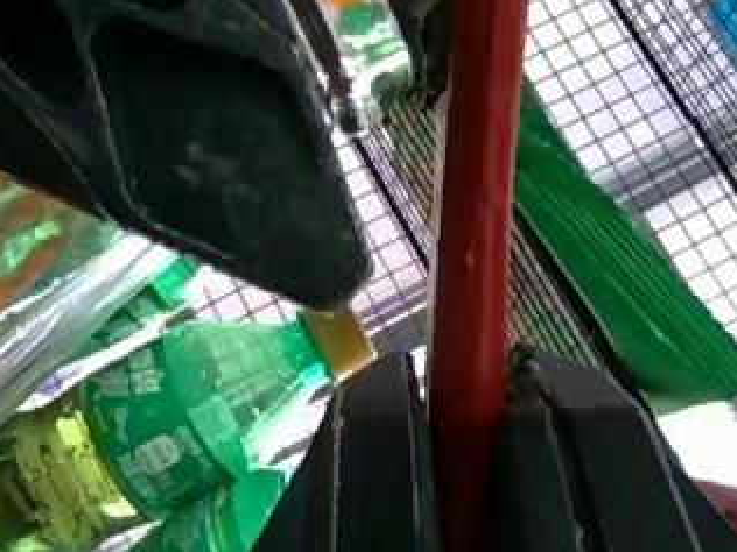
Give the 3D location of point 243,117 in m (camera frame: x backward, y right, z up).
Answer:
(-0.069, -0.009, 0.012)

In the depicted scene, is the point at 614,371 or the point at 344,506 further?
the point at 614,371

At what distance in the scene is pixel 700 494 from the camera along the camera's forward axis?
72mm

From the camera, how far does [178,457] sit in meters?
0.317

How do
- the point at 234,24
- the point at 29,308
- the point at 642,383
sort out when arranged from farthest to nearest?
the point at 642,383, the point at 29,308, the point at 234,24

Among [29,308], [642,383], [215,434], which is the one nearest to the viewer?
[29,308]

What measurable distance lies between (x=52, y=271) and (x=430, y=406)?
3.9cm

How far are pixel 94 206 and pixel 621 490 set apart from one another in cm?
4.5

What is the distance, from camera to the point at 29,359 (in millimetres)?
93

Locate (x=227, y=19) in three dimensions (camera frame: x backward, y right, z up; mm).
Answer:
(-65, -10, 18)

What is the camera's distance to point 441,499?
84 mm

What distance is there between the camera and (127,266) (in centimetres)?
9.5

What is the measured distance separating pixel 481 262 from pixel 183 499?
0.261 metres

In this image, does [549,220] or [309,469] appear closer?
[309,469]

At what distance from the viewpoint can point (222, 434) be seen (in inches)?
12.56

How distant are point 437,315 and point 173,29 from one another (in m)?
0.037

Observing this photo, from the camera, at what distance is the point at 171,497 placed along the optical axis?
321mm

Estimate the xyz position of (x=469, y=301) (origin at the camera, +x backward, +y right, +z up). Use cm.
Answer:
(-8.6, 1.0, -0.2)

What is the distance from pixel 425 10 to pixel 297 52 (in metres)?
0.025

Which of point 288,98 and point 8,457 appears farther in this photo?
point 8,457

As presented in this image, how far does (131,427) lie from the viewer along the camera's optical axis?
0.316m

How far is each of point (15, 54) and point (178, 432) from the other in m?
0.265

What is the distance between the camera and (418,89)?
91 mm
